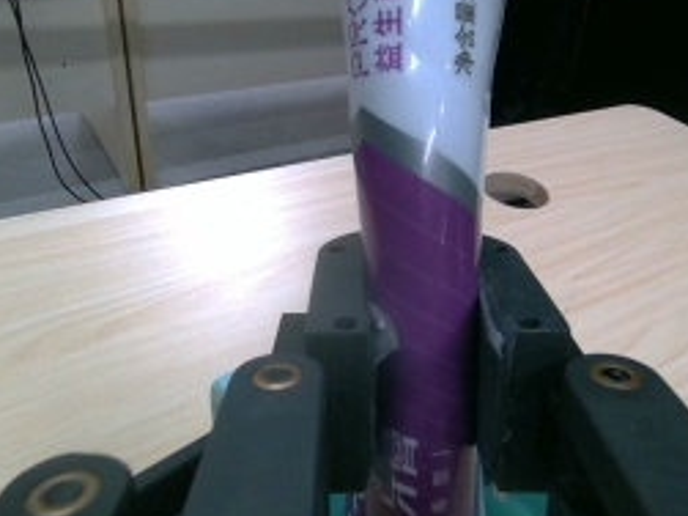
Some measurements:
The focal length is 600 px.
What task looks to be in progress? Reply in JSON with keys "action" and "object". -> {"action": "holding in gripper", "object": "white and purple tube"}
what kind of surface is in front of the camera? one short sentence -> It's a light wood-grain tabletop with a round hole in it.
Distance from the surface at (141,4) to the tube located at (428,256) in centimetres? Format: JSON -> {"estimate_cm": 136.2}
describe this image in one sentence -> A dark two-fingered gripper holds a white and purple tube with Chinese characters on it above a light wood-grain table, with some black cables hanging in the background.
